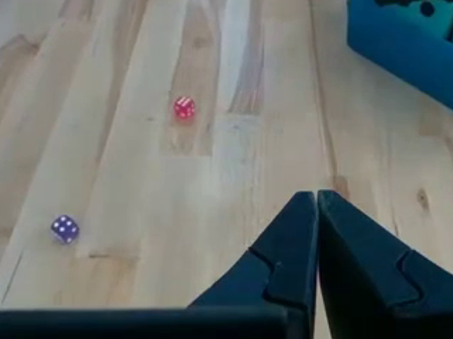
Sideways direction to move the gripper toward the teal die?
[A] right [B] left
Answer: A
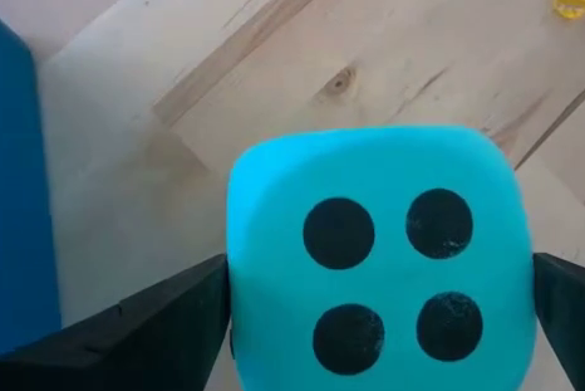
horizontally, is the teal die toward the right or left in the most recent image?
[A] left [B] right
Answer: B
